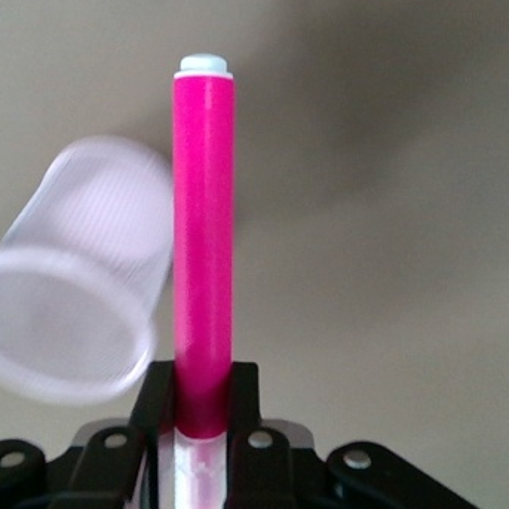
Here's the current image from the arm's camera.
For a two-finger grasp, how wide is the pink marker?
1.3 cm
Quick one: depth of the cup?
29.8 cm
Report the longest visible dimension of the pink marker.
9.4 cm
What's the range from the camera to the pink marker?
12.8 cm
